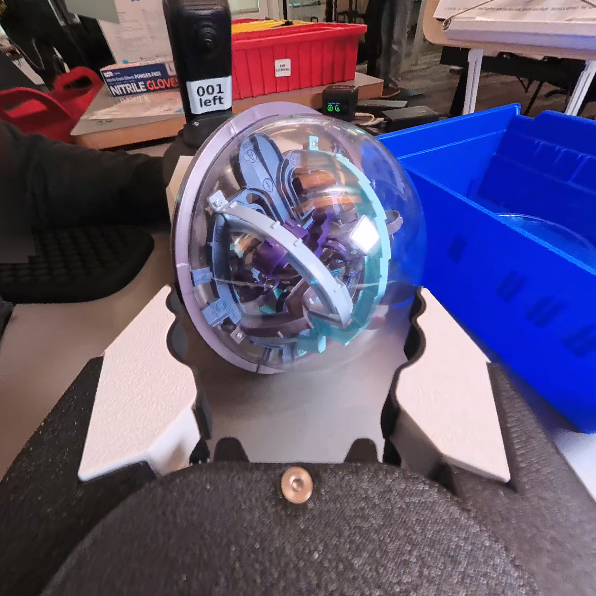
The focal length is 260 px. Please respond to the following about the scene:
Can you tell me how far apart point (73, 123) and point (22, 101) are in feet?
0.363

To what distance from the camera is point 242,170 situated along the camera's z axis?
0.393ft

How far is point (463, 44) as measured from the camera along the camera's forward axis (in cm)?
36.1

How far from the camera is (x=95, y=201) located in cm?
32.5

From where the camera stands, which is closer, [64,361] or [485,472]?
[485,472]

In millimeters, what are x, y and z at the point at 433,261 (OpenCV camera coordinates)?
(122, -32, 235)

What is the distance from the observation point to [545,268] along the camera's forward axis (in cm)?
14.8

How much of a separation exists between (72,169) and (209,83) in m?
0.214

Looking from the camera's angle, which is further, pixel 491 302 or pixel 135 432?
pixel 491 302

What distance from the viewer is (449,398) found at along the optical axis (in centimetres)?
7.0

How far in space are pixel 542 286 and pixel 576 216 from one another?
21.4 centimetres

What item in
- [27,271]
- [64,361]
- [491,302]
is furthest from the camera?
[27,271]

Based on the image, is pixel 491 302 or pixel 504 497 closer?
pixel 504 497

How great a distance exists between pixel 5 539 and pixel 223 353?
0.290 feet

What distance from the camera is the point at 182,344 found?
103mm

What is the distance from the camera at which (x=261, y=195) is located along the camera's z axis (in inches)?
4.69

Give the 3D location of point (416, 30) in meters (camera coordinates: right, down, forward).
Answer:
(2.023, -4.569, 4.565)

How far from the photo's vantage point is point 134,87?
790 millimetres

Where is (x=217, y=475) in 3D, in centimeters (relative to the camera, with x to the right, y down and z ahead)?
(-1.6, 3.5, 5.0)

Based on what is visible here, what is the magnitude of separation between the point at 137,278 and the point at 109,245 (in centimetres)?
6.3

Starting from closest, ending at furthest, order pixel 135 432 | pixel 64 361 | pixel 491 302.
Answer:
pixel 135 432
pixel 491 302
pixel 64 361

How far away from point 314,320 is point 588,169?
348 mm

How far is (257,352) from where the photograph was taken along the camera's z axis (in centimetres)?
13.2
